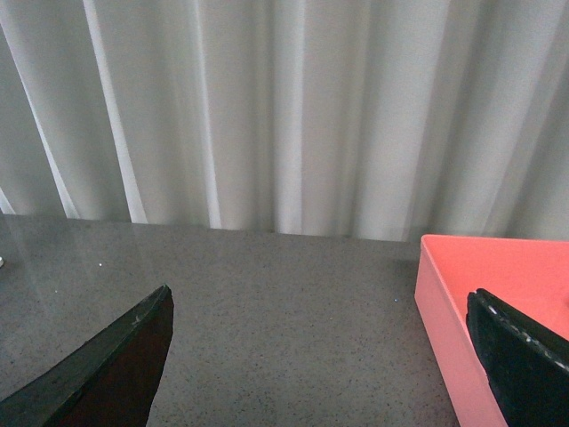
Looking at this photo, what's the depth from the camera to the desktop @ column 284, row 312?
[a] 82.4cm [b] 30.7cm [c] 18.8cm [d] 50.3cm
d
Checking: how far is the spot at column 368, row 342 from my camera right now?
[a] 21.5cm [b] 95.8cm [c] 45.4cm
c
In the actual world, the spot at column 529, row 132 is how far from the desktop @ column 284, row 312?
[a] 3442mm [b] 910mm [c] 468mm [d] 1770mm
c
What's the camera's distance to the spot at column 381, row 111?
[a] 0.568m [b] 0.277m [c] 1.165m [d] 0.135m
a
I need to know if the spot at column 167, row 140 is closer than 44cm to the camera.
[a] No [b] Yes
a
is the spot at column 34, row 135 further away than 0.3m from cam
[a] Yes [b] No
a
